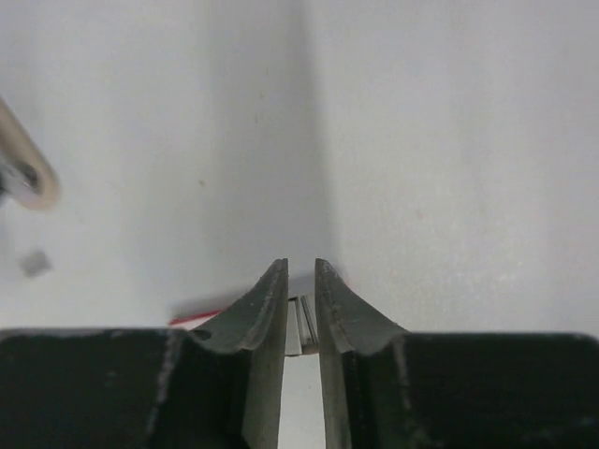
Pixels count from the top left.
i need the depth for pixel [260, 327]
=> ~8.0 cm.
What's the distance to pixel [499, 30] from the camera position?
=> ~20.0 cm.
Is pixel [515, 104] or pixel [504, 343] the nearer one?
=> Pixel [504, 343].
What distance is pixel [309, 275] from the camera at?
=> ~23.9 cm.
Checking: how far is pixel [428, 310] from my camera right now?
=> ~22.5 cm.
How far off is pixel [480, 294] from whoever took this picture?
=> ~21.7 cm.
